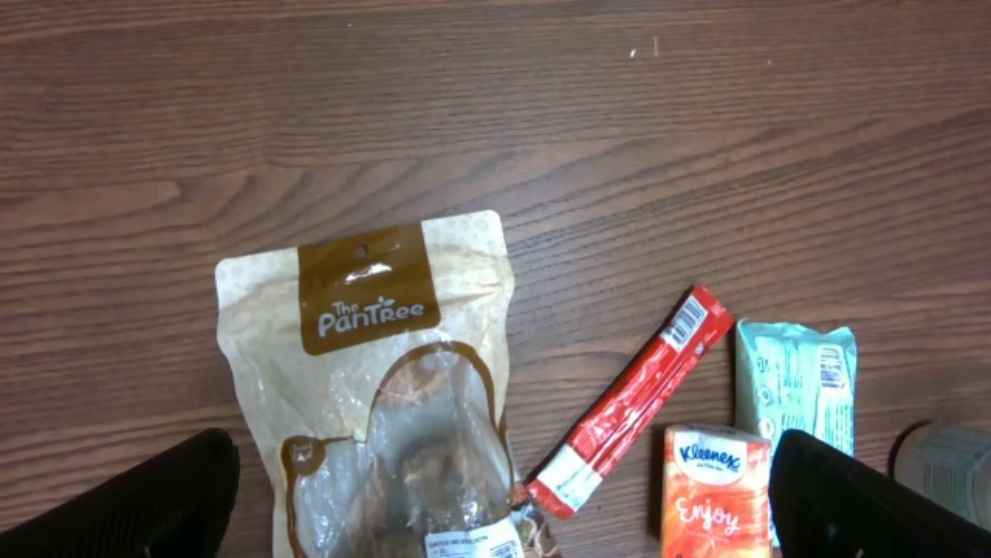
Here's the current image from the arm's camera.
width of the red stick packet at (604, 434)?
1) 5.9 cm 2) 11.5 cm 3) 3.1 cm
3) 3.1 cm
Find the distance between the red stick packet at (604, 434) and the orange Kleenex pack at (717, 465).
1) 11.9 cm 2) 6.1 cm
2) 6.1 cm
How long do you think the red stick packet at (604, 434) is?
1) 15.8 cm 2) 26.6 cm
1) 15.8 cm
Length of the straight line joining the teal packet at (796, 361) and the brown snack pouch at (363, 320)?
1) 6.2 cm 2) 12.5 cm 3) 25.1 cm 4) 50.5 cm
3) 25.1 cm
